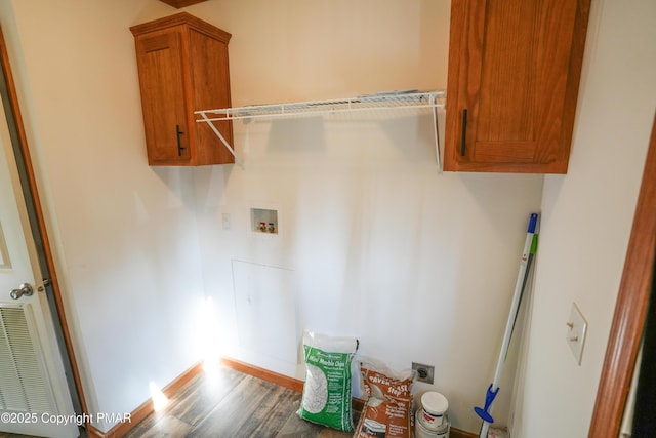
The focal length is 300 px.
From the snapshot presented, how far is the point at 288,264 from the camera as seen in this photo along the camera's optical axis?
193 cm

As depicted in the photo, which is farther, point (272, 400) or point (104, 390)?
point (272, 400)

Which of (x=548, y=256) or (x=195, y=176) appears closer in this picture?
(x=548, y=256)

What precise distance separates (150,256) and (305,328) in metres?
1.11

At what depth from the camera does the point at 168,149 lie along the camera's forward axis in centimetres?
175

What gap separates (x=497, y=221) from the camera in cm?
141

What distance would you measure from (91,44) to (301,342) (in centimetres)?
208

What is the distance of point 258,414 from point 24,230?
1.66 meters

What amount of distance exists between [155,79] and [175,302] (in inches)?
57.1

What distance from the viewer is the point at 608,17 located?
2.55 ft

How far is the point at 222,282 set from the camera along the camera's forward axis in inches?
87.3

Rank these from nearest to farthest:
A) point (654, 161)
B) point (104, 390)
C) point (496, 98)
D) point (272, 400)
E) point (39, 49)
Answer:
point (654, 161) → point (496, 98) → point (39, 49) → point (104, 390) → point (272, 400)

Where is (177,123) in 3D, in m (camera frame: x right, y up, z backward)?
(-0.84, 0.54, -1.67)

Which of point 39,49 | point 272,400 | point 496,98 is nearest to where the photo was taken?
point 496,98

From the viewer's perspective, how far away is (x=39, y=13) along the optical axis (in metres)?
1.34

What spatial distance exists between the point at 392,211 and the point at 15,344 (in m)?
2.15

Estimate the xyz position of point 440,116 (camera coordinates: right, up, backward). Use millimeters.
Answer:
(541, 494, -1434)

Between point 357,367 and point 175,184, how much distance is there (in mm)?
1707

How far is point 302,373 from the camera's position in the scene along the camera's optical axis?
2068 millimetres

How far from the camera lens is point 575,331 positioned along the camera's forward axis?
2.68 feet

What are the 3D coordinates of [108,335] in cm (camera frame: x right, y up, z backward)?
(-126, -67, -171)

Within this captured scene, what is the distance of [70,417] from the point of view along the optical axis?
1698 millimetres
